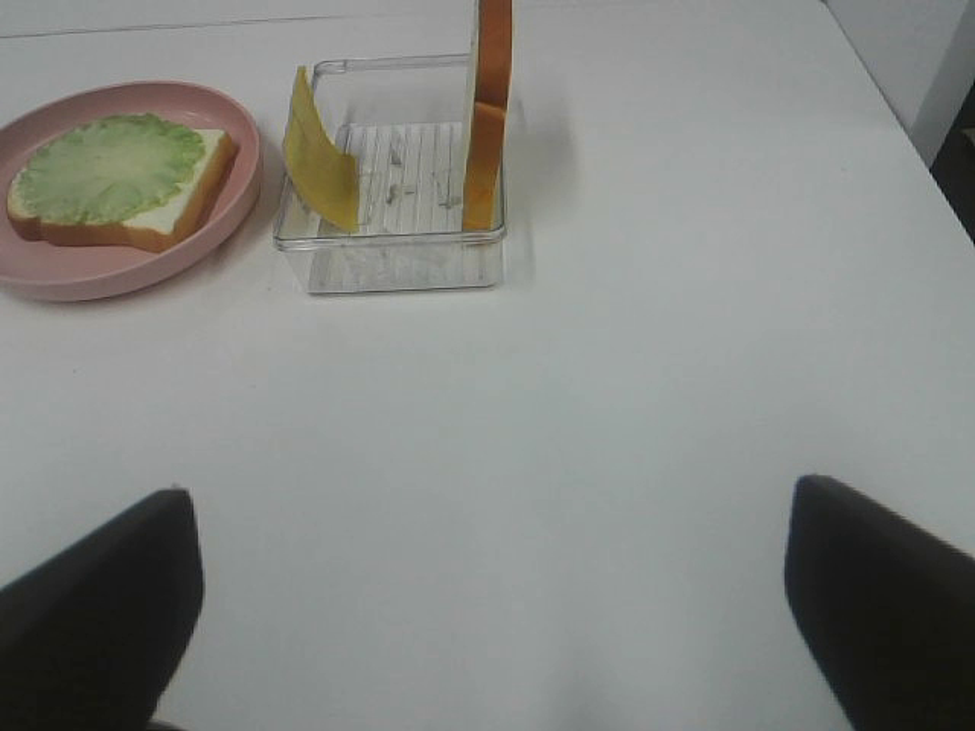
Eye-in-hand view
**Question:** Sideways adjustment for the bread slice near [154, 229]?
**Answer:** 19.9 cm left to line up with the bread slice near [154, 229].

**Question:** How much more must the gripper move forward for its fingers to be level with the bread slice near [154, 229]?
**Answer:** 37.2 cm more.

